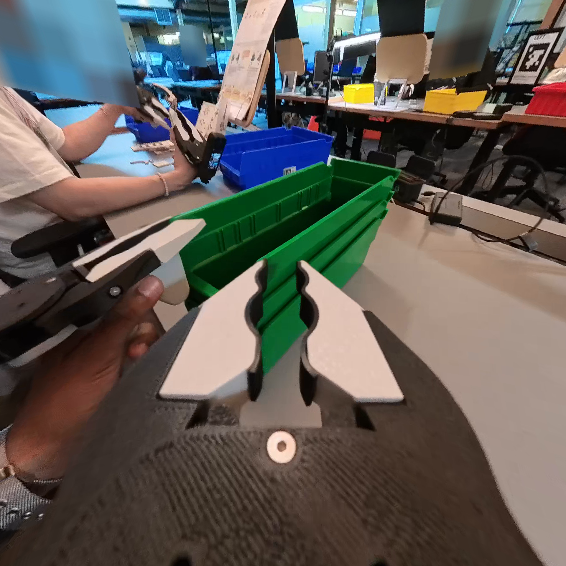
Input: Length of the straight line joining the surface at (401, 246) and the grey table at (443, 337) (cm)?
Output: 21
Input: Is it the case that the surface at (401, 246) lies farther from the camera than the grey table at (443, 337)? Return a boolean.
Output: True
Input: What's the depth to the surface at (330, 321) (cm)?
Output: 9
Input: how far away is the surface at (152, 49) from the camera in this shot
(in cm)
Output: 475
